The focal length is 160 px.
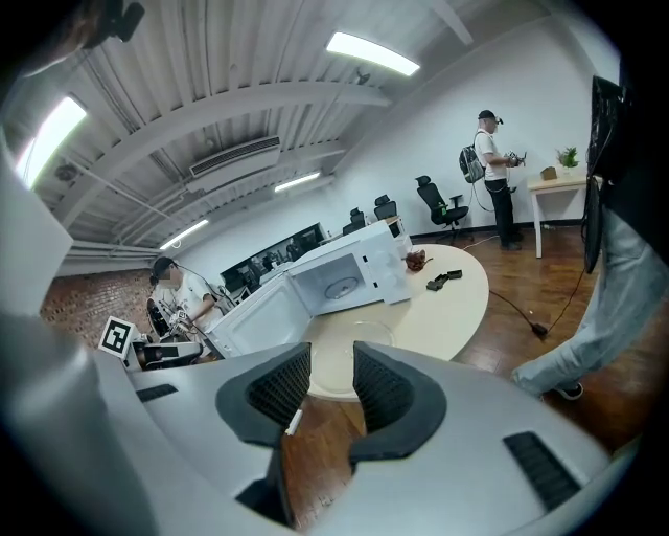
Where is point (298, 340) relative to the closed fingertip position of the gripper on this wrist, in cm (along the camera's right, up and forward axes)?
(-12.5, -22.8, 45.8)

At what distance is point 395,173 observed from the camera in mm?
2768

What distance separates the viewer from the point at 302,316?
640 mm

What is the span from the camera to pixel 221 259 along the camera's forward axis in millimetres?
3784

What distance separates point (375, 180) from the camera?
10.668ft

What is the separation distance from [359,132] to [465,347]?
3990mm

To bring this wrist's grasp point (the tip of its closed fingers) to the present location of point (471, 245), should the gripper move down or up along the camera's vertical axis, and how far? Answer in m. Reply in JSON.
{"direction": "up", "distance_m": 0.370}

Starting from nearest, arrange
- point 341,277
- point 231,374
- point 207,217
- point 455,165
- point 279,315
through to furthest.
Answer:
1. point 231,374
2. point 279,315
3. point 341,277
4. point 455,165
5. point 207,217

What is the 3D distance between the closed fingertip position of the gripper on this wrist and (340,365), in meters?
0.364

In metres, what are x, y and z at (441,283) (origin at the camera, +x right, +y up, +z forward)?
(0.374, -0.056, 0.482)

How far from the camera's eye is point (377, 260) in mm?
474

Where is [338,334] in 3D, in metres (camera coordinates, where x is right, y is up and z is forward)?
(0.018, -0.236, 0.528)

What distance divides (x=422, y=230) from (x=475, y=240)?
116.0 cm

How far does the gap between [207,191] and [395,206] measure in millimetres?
3524

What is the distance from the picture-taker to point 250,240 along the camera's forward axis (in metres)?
4.052

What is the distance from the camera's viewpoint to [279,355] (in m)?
0.083

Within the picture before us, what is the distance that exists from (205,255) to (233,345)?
4.597 m

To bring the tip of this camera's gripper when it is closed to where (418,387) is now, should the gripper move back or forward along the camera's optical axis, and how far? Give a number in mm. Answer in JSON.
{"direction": "back", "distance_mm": 56}

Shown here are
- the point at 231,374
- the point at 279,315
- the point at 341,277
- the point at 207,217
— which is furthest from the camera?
the point at 207,217

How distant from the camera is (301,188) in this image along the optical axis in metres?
4.197

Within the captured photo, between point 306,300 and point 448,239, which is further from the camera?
point 448,239

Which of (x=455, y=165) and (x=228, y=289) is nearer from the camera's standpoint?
(x=455, y=165)

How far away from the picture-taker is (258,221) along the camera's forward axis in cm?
408.9

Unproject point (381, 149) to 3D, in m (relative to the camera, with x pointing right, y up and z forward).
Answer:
(0.969, 2.383, 2.690)

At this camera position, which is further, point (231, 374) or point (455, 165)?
point (455, 165)

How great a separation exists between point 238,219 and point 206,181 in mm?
1886

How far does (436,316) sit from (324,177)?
4.894 meters
